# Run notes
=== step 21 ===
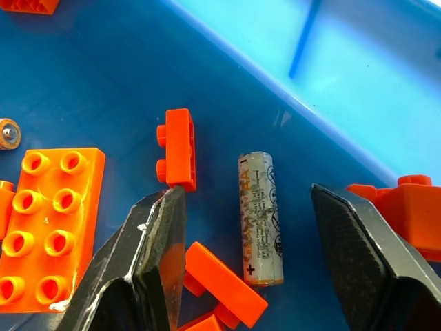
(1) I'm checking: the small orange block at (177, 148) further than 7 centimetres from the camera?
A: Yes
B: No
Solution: A
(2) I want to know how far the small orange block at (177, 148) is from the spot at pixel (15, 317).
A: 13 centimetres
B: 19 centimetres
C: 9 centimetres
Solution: C
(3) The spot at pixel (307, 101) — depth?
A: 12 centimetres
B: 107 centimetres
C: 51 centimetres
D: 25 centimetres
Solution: A
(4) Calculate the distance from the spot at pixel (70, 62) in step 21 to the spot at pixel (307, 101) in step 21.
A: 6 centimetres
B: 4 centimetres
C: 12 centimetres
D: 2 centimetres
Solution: C
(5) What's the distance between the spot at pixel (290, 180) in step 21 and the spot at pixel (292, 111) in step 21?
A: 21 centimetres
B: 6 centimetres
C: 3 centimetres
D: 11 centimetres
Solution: C
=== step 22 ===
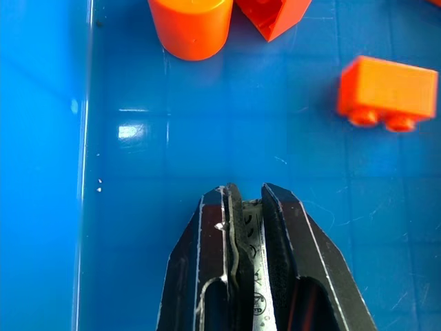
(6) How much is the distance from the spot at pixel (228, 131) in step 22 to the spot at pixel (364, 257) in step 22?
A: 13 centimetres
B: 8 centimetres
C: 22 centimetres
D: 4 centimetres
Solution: B
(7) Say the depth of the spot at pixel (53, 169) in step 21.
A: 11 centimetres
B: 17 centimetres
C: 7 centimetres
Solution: A
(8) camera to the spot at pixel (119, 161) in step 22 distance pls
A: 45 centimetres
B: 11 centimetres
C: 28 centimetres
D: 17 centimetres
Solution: B
